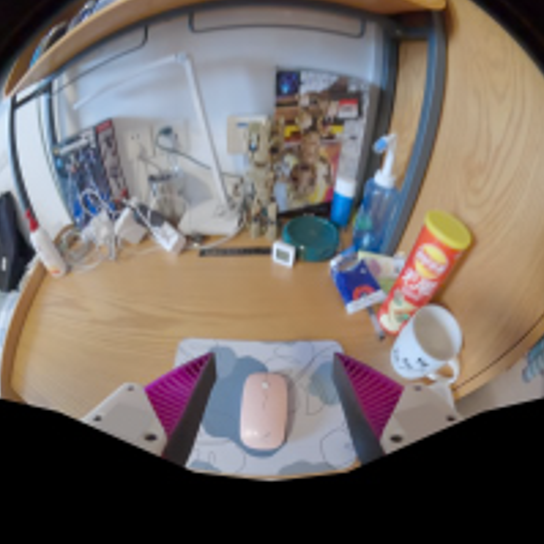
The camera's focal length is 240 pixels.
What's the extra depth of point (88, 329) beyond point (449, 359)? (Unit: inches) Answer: 4.9 inches
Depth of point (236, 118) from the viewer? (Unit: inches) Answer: 17.9 inches
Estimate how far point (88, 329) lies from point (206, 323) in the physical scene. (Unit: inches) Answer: 10.7 inches
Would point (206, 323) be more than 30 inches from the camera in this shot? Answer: No
